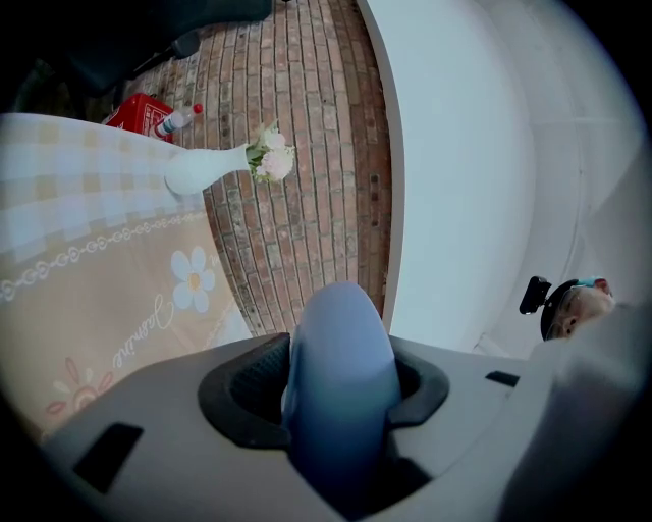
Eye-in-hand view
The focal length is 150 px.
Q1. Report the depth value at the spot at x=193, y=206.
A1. around 41.8 cm

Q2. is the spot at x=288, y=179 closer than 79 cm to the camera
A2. yes

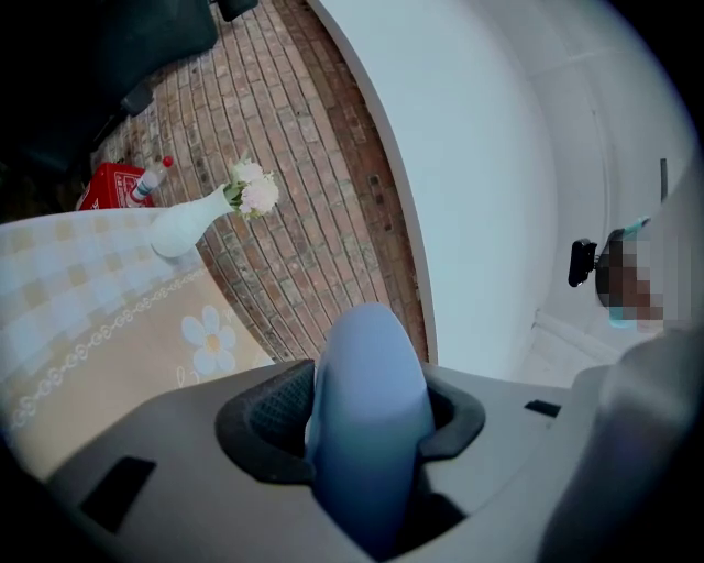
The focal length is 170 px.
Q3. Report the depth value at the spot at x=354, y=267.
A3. around 71.4 cm

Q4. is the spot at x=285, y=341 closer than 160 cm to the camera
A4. yes

